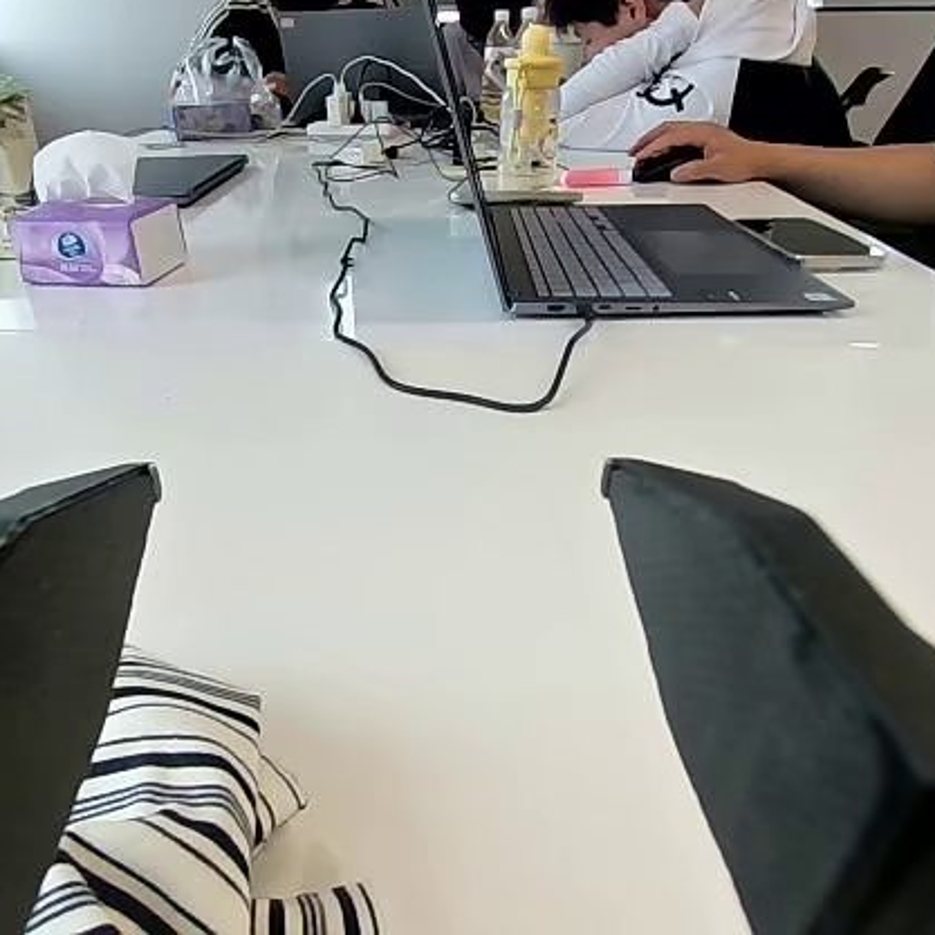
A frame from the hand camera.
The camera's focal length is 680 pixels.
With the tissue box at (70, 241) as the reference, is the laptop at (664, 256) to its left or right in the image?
right

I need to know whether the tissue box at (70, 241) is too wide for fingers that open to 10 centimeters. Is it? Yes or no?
no

